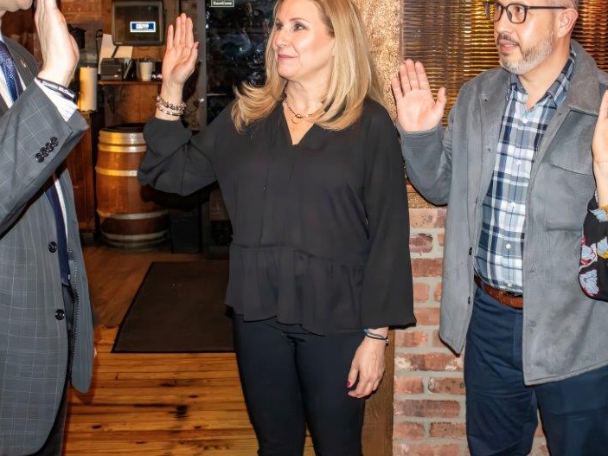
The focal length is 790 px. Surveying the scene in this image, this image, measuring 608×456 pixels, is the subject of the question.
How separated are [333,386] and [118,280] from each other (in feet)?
13.0

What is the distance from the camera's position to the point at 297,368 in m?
2.18

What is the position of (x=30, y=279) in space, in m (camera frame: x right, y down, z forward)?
(-0.59, 0.11, 1.81)

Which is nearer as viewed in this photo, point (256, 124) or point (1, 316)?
point (1, 316)

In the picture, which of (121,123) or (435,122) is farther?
(121,123)

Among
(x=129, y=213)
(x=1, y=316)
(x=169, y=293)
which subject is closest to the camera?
(x=1, y=316)

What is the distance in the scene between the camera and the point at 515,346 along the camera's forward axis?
2.14 meters

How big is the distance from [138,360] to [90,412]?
625 millimetres

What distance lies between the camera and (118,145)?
250 inches

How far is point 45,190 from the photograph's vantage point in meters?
1.87

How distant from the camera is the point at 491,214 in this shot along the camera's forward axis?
7.02 feet

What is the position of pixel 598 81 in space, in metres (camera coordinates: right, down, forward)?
(0.78, -0.39, 2.03)

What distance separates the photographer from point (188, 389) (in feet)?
13.3

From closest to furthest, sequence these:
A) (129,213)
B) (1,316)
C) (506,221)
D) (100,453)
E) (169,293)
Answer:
1. (1,316)
2. (506,221)
3. (100,453)
4. (169,293)
5. (129,213)

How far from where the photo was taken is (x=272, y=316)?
82.8 inches

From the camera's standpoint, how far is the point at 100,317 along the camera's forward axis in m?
5.08

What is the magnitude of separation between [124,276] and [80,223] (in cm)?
108

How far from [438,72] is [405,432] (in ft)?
3.94

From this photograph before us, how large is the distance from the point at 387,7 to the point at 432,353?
112 centimetres

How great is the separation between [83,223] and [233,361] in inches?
116

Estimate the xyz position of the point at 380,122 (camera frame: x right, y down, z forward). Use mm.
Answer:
(207, -284, 2117)

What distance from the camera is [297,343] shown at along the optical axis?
7.02 ft

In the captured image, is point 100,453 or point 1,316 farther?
point 100,453
